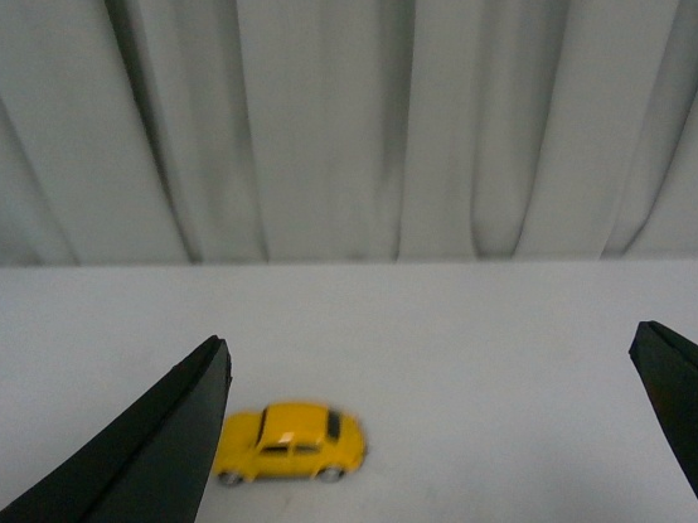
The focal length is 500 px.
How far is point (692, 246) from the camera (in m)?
0.54
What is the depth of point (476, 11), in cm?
37.9
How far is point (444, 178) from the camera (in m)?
0.47
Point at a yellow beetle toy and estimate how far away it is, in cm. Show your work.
Position in the image: (291, 444)
Endpoints: (285, 402), (290, 476)
Size in the image = √((290 − 285)² + (476 − 402)²) = 74 px
Physical size ≈ 4.9 cm
Depth = focal length × physical size ÷ size in the image = 500 × 4.9 ÷ 74 = 33.1 cm
